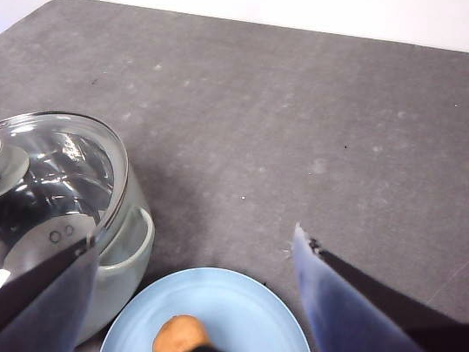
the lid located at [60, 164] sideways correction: left 16.7 cm
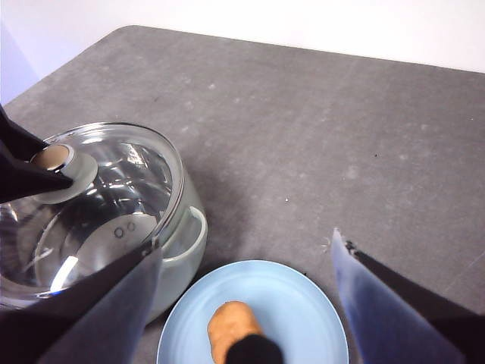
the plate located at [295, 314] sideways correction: right 5.5 cm
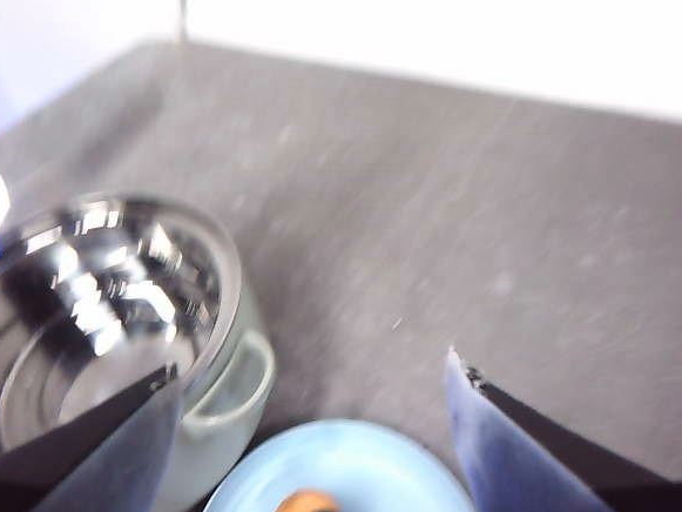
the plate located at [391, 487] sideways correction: right 5.7 cm
